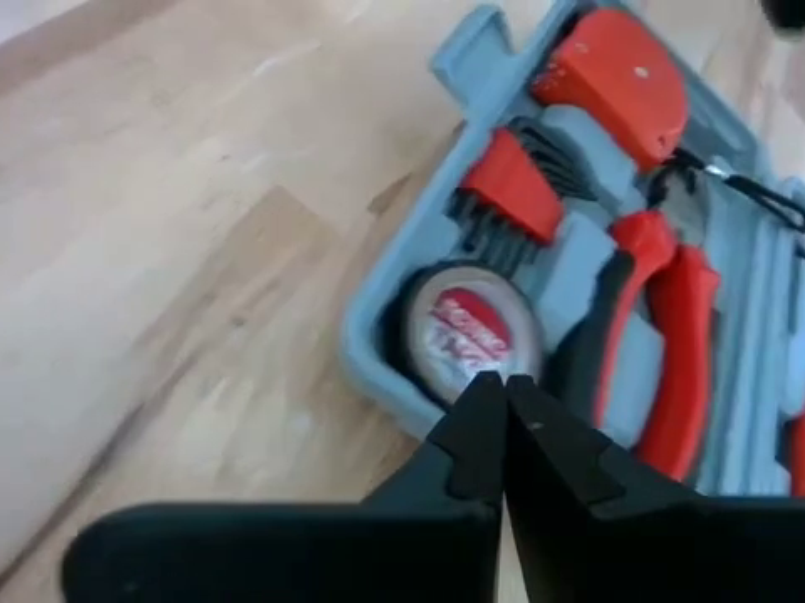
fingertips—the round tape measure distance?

4.1 cm.

